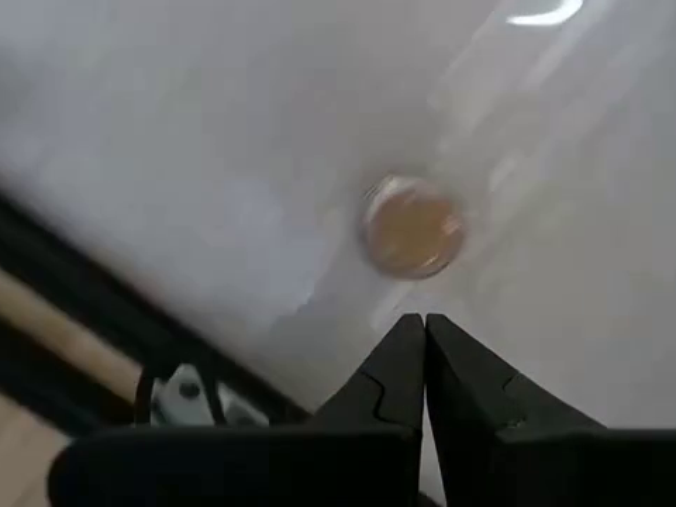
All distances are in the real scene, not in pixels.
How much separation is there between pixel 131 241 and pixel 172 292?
3.1cm

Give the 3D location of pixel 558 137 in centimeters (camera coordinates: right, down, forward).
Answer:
(10.2, -5.4, 20.1)

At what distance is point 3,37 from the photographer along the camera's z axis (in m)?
0.21

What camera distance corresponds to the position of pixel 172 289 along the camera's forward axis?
23.6cm

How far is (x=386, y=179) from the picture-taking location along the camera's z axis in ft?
0.70

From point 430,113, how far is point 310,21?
0.214 feet

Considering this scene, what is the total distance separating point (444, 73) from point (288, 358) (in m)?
0.16

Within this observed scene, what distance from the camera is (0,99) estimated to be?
0.722ft

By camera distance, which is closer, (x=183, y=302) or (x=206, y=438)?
(x=206, y=438)

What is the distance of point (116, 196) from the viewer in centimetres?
22.7

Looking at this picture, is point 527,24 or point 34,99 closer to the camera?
point 527,24

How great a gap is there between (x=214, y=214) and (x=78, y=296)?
0.07 meters

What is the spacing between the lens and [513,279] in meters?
0.22

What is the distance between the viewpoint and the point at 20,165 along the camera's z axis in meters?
0.23

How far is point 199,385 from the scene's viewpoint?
22.0 cm

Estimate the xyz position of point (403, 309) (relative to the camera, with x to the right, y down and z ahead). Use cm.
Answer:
(3.3, 2.8, 22.7)

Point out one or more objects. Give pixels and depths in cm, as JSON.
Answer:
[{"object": "small jar", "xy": [414, 227], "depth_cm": 21.5}]

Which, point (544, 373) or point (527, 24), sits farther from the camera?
point (544, 373)
